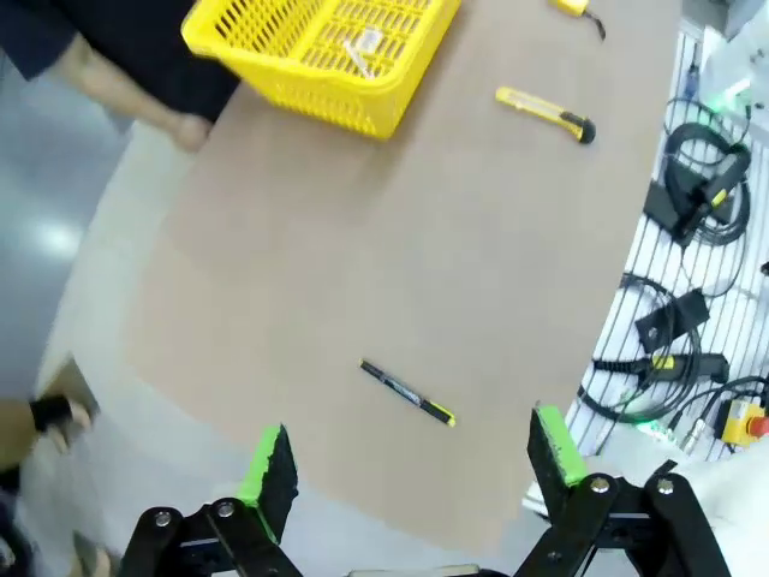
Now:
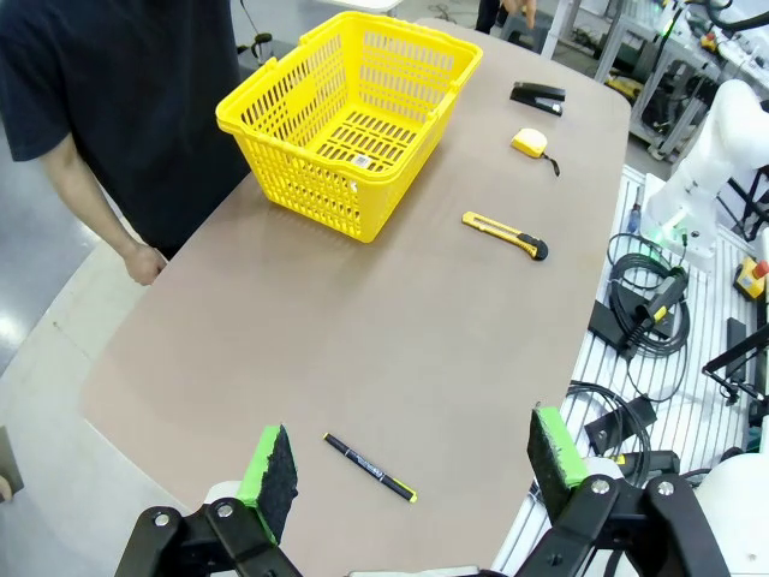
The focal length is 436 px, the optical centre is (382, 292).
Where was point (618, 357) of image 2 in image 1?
[672, 244]
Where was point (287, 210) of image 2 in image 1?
[292, 112]
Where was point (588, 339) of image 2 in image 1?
[641, 223]
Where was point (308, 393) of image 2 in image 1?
[336, 316]
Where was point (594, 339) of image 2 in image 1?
[647, 222]
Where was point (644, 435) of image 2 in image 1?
[695, 336]
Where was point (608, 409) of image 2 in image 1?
[660, 303]
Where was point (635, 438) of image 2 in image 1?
[685, 337]
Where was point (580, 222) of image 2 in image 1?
[633, 96]
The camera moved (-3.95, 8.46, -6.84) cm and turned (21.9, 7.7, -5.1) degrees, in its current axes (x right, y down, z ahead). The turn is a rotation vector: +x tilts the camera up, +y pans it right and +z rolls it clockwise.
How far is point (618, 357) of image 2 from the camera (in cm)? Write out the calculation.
In image 1: (672, 244)
Lens distortion: too large to triangulate
Estimated depth: about 73.2 cm
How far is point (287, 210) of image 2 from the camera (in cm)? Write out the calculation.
In image 1: (292, 112)
Lens distortion: too large to triangulate
Estimated depth: about 66.0 cm
